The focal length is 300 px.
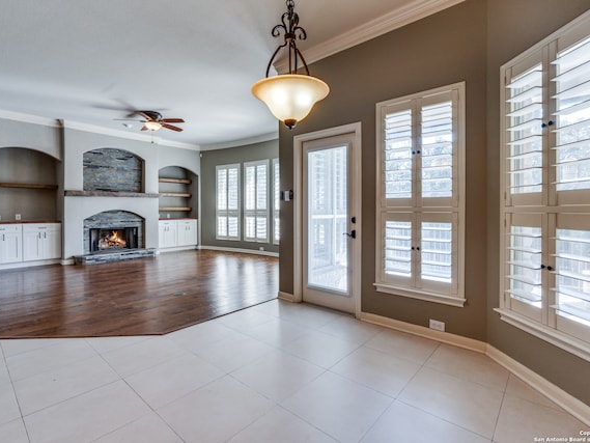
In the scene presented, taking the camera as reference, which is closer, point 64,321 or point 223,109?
point 64,321

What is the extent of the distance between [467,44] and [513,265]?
1.94 metres

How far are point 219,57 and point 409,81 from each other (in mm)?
2442

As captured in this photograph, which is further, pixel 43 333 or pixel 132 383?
pixel 43 333

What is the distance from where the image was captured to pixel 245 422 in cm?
174

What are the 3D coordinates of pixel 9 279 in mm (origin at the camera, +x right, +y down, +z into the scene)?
(-5103, 1037, 5270)

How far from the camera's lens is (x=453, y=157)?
272cm

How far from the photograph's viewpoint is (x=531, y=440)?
1.62 metres

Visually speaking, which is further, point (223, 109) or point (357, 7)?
point (223, 109)

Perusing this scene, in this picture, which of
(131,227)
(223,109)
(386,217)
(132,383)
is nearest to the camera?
(132,383)

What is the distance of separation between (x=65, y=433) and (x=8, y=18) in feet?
12.9

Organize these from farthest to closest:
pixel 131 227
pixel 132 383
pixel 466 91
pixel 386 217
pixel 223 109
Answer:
pixel 131 227 → pixel 223 109 → pixel 386 217 → pixel 466 91 → pixel 132 383

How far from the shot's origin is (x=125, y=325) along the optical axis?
321 cm

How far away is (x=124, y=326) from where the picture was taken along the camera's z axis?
3181 mm

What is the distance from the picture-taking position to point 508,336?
2375mm

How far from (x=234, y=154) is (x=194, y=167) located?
152 cm

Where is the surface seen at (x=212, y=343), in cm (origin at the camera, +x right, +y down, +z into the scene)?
(-78, 115, 279)

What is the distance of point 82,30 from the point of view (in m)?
3.27

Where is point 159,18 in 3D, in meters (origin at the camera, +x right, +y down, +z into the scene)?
(-1.41, -2.11, 3.07)

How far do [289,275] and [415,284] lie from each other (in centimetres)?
174

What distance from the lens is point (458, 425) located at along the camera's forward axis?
173 centimetres

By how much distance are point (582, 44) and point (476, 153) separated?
3.13 ft

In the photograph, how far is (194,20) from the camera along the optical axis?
10.2 ft
